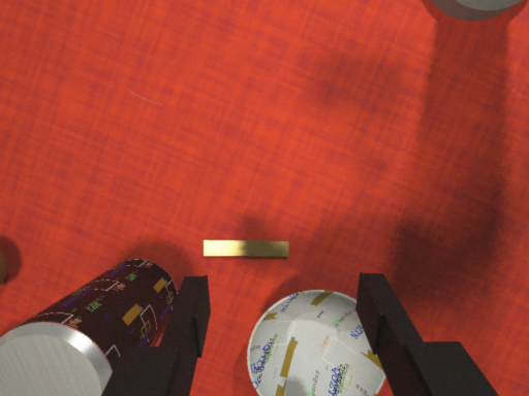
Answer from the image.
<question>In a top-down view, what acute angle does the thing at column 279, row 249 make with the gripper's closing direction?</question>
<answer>1°.</answer>
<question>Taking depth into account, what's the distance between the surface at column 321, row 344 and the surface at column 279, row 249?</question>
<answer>9.0 cm.</answer>
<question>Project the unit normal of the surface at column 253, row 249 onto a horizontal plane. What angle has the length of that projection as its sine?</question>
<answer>0°.</answer>
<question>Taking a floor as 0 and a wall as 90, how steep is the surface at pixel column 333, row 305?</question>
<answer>44°.</answer>
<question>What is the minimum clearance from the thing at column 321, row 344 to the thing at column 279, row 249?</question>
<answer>3.3 cm.</answer>
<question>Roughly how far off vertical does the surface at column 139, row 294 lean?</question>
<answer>0°.</answer>
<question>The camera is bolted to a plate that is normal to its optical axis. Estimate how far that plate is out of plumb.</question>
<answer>85°.</answer>
